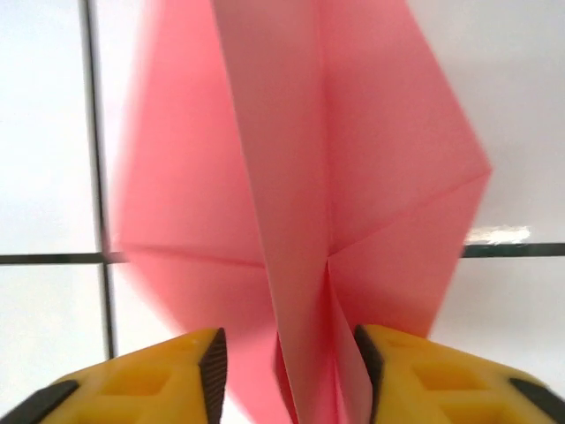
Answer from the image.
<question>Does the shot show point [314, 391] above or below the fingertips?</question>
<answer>Below.</answer>
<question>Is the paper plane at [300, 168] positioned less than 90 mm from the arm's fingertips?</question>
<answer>Yes.</answer>
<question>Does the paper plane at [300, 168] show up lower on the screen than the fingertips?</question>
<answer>No.</answer>
